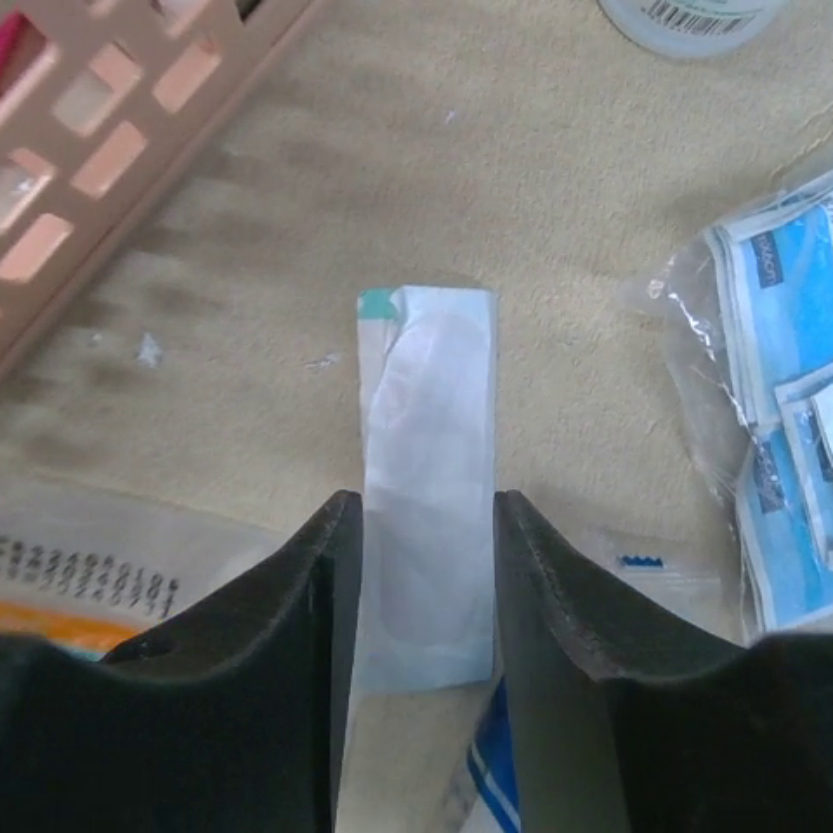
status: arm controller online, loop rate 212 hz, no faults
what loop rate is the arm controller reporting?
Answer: it's reporting a loop rate of 212 hz.
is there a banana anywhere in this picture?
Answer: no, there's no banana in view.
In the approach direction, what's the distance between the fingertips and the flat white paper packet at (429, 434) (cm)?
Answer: 1.8cm
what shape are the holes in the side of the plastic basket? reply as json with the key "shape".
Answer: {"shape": "rectangular"}
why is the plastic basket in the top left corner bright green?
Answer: it isn't green, the basket is a pinkish peach colour.
